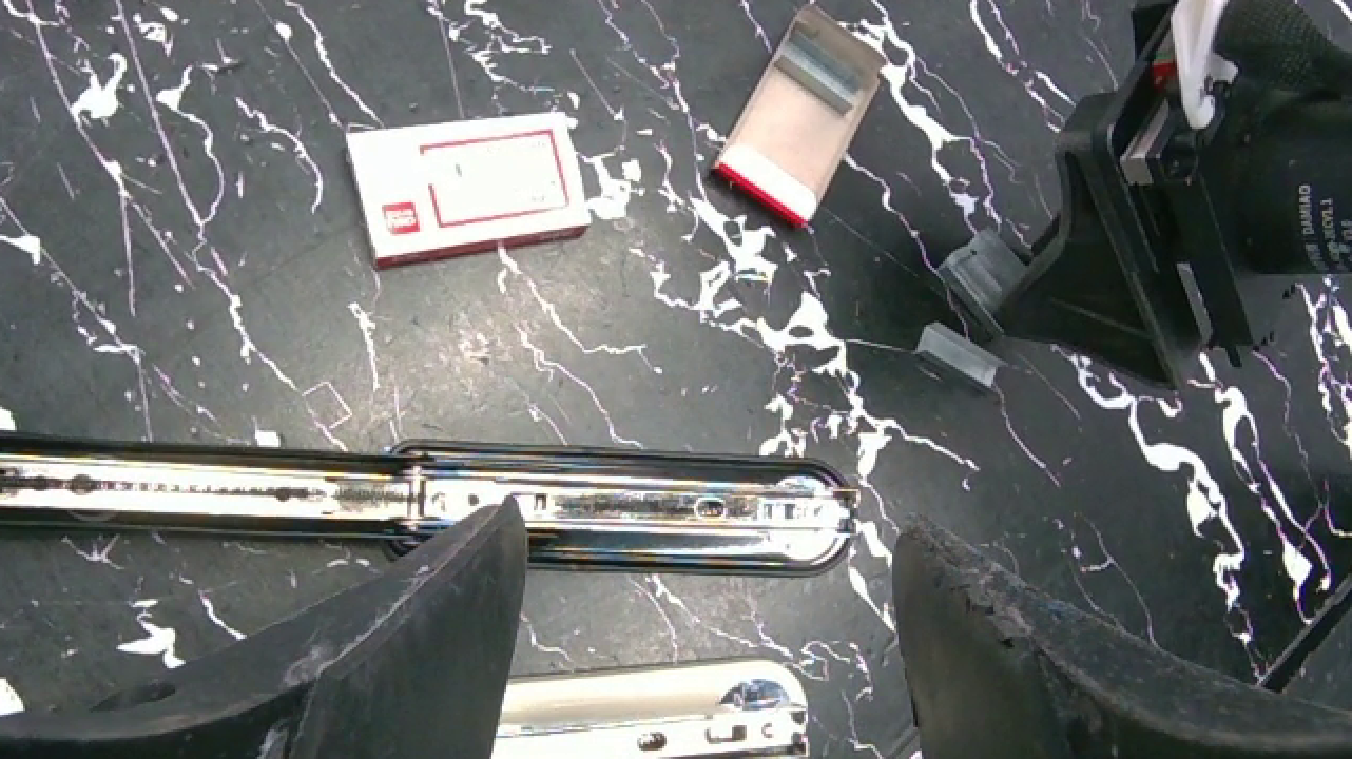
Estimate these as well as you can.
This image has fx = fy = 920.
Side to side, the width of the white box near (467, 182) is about 1.6 in.
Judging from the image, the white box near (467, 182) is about 2.6 in long.
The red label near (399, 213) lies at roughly 10.8 in from the camera.
